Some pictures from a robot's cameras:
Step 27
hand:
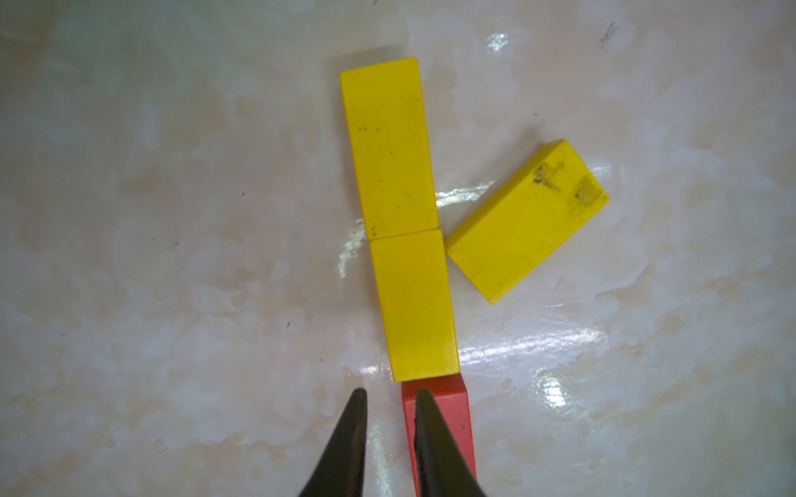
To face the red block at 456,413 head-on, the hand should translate 28 millimeters right and 30 millimeters down.
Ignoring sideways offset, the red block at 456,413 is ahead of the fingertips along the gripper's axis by 15 millimeters.
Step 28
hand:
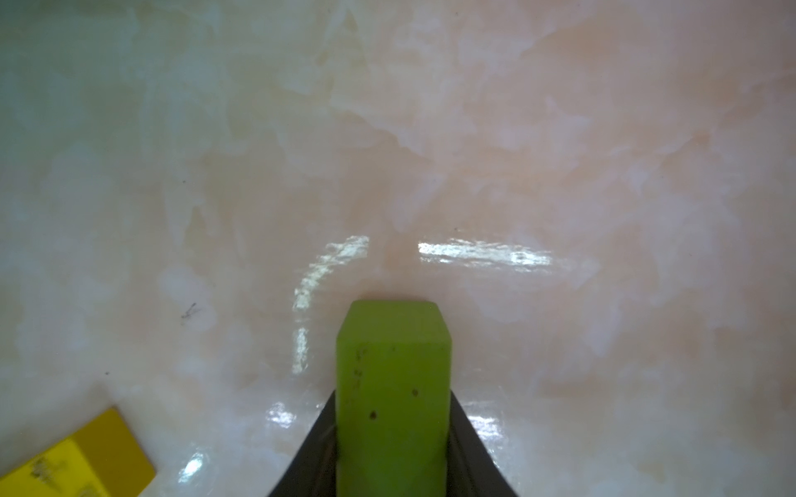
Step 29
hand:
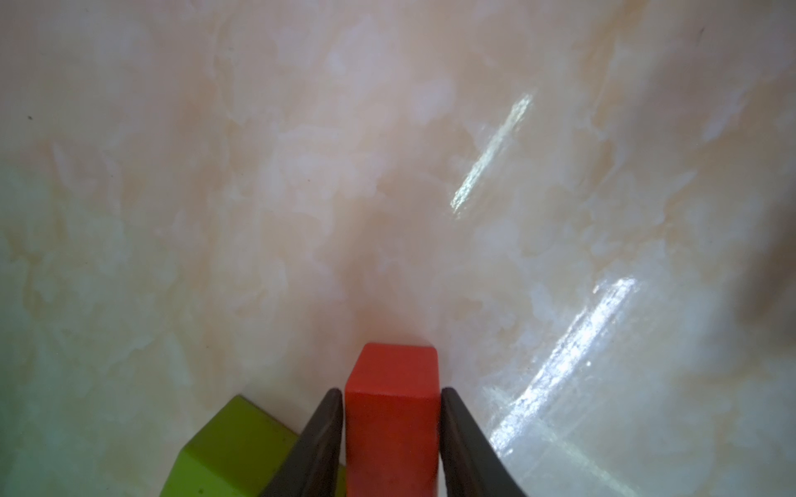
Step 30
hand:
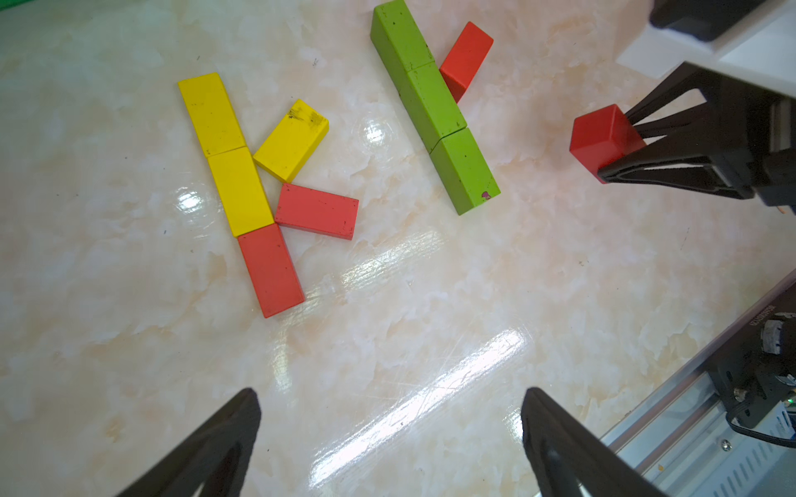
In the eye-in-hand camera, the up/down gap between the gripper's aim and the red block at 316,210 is 12 millimeters up.
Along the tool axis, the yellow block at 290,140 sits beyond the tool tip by 168 millimeters.
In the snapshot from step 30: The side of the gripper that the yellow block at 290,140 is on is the left.
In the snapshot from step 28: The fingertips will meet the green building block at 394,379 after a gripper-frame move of 0 millimeters right, 28 millimeters up and 15 millimeters back.
